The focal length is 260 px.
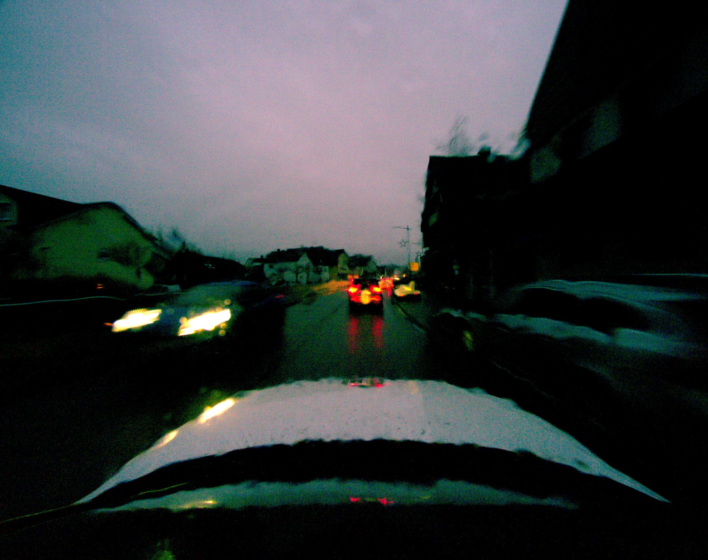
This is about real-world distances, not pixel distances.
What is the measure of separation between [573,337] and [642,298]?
57cm

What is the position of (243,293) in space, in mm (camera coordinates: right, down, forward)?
(-2960, 377, 6774)

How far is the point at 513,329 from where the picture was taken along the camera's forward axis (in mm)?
3371

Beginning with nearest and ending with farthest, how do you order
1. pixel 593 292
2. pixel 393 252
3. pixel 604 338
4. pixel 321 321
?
pixel 604 338 < pixel 593 292 < pixel 321 321 < pixel 393 252

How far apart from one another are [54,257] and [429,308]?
28300 mm

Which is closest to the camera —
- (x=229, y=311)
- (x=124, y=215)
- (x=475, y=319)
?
(x=475, y=319)

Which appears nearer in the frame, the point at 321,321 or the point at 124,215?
the point at 321,321

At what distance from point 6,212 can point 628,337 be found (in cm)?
3395

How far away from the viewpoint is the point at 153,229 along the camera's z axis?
34.3 metres

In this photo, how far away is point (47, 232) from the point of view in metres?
20.1

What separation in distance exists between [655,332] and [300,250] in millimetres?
74000

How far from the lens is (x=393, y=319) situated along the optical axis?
391 inches

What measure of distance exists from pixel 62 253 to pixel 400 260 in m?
42.5

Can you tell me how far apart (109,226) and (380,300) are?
27.6m

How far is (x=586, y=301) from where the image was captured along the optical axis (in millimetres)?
2500

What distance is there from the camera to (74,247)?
861 inches

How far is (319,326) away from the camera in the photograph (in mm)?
8667

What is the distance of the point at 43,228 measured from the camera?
19949mm

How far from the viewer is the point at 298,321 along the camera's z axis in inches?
381

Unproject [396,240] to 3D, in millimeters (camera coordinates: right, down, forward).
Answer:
(7056, -6932, 49513)

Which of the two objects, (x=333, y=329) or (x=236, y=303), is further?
(x=333, y=329)

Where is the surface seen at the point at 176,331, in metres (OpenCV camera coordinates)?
(-3.33, 0.96, 4.84)

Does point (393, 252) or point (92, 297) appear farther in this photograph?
point (393, 252)
